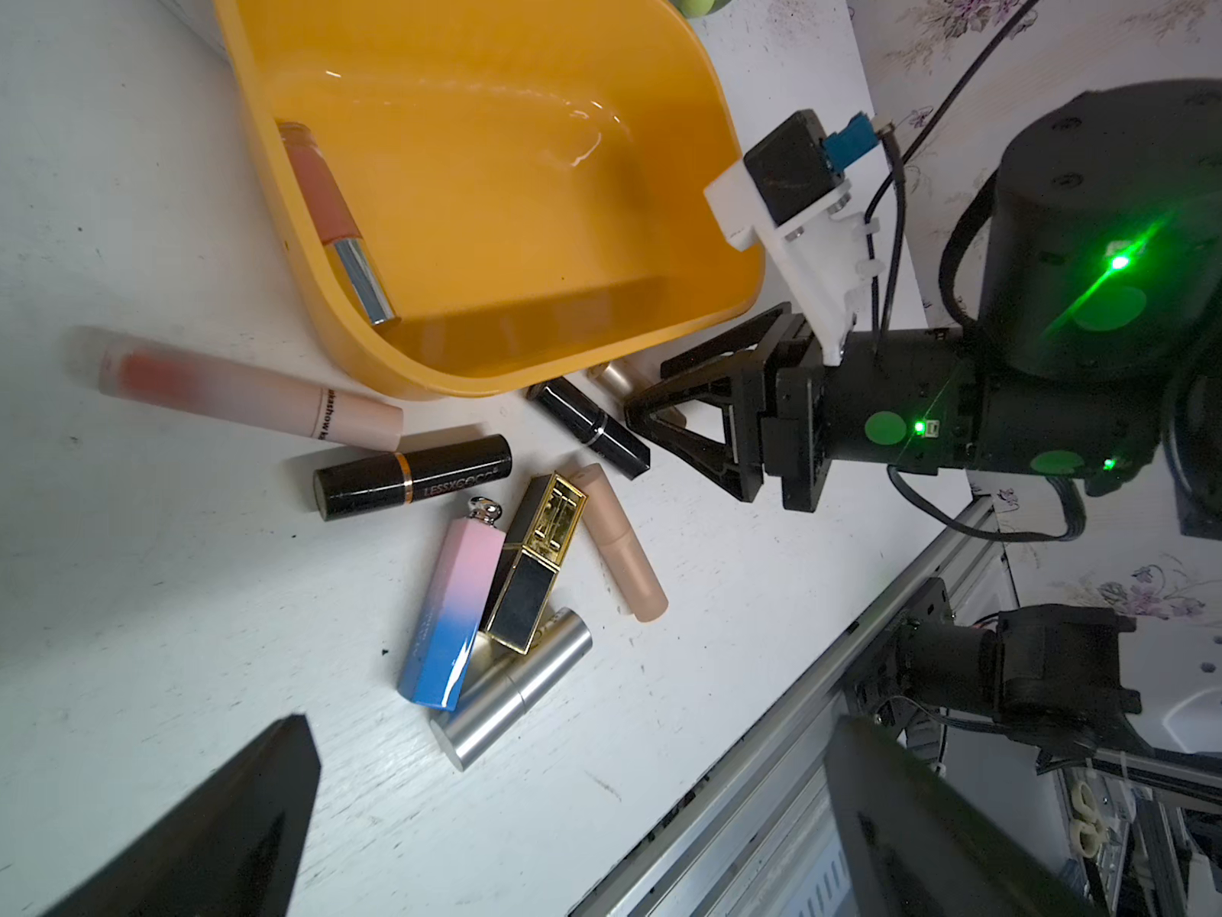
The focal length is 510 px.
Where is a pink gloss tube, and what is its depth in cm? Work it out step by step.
Pixel: (156, 374)
Opposite edges: (245, 423), (258, 368)
Size in the image = √((258 − 245)² + (423 − 368)²) = 57 px
Real size ≈ 1.9 cm
Distance = focal length × real size / size in the image = 510 × 1.9 / 57 = 17.0 cm
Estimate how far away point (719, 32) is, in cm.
42.2
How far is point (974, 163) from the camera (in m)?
0.593
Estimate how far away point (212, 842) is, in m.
0.070
